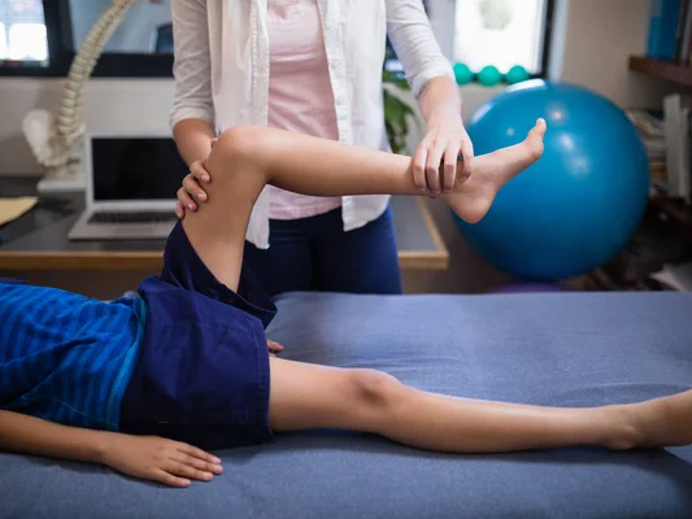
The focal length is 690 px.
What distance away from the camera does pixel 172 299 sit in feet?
3.94

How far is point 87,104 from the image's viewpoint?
2434 mm

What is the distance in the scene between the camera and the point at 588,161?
74.2 inches

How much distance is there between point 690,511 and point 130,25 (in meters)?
2.31

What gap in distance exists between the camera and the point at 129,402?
111cm

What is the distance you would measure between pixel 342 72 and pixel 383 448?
0.71m

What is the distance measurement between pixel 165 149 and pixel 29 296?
0.96 m

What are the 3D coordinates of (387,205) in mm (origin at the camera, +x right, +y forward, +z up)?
(93, 1540, 121)

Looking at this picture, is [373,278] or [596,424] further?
[373,278]

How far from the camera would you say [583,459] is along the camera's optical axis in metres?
1.10

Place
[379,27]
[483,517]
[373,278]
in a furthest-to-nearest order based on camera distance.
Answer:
[373,278], [379,27], [483,517]

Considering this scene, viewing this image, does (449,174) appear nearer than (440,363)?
Yes

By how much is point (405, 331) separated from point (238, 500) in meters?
0.61

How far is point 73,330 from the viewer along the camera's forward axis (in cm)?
118

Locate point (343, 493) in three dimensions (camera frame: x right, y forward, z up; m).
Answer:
(0.00, 1.02, -0.35)

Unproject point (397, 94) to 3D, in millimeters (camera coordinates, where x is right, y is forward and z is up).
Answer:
(188, 2492, 600)

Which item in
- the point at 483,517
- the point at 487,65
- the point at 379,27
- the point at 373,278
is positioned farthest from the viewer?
the point at 487,65

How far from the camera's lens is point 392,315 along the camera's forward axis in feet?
5.16

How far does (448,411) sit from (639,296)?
2.75 feet

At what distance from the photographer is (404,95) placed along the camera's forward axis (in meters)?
2.49

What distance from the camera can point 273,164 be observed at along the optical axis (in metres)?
1.17

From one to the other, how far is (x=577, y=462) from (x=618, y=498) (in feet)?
0.30
